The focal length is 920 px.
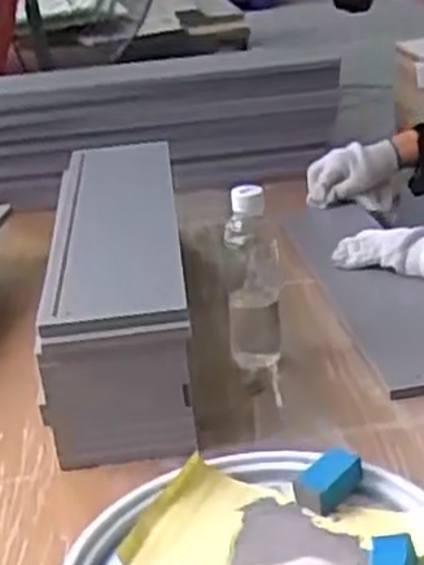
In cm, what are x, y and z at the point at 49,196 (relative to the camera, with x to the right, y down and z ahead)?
(-29.7, -15.5, 175.6)

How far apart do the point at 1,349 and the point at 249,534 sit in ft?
2.366

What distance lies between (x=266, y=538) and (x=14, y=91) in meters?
1.103

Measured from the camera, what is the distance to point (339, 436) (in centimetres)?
86.0

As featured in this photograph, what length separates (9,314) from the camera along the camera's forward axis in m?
1.427

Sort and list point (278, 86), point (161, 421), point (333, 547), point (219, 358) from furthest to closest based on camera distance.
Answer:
point (278, 86) > point (219, 358) > point (161, 421) > point (333, 547)

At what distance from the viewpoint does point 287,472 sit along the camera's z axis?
781 mm

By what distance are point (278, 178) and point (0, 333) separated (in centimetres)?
65.1

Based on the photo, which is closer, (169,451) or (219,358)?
(169,451)

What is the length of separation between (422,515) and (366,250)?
58.4cm

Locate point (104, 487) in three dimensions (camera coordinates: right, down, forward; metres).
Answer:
(-0.098, 0.186, 0.826)

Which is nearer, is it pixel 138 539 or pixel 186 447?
pixel 138 539

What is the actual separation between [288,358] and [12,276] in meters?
0.591

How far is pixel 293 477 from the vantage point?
77.6 cm

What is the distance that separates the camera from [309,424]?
0.908m

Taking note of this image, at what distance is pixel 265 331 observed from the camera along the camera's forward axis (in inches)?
40.63

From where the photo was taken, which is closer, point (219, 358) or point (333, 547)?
point (333, 547)

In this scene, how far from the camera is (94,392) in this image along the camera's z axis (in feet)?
2.755

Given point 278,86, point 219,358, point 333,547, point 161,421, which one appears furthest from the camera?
point 278,86

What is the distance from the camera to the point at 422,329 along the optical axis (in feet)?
3.936

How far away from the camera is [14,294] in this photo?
146.7cm

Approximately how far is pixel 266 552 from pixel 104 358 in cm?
24.1

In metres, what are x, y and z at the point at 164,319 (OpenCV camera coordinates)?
(-0.042, 0.034, 0.825)
